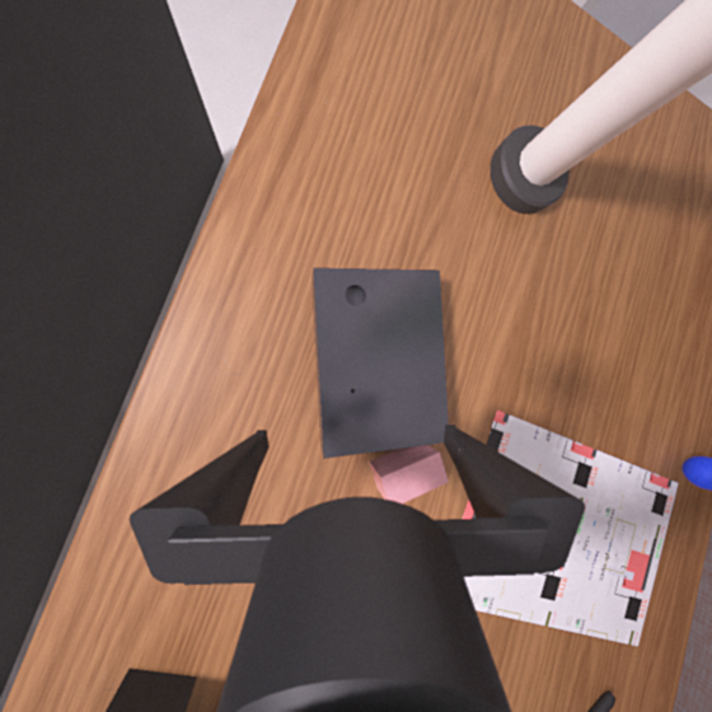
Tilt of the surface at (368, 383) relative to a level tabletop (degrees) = 0
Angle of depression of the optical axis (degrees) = 78
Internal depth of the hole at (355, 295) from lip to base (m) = 0.010
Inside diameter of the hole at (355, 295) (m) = 0.019
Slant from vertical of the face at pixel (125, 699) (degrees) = 0
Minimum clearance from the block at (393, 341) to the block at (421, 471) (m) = 0.005
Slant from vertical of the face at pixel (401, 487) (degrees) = 90
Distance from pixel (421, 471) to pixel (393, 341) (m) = 0.118
